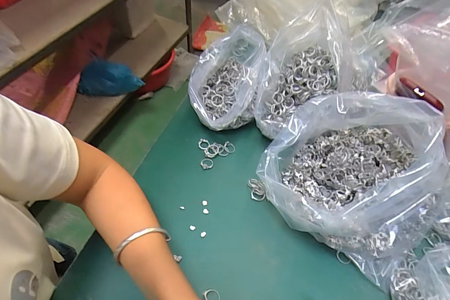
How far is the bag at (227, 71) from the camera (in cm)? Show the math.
Endpoints: (238, 25), (218, 131)
Actual size ~ 18.6 cm
Size in pixels = sqrt((238 - 218)**2 + (131 - 25)**2) = 108 px
Focal length ~ 270 px
Distance from the camera = focal length * actual size / size in pixels = 270 * 18.6 / 108 = 46.5 cm
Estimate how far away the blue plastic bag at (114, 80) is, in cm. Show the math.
Endpoints: (78, 84), (144, 84)
Actual size ~ 30.3 cm
Size in pixels = 144 - 78 = 66 px
Distance from the camera = focal length * actual size / size in pixels = 270 * 30.3 / 66 = 124.0 cm
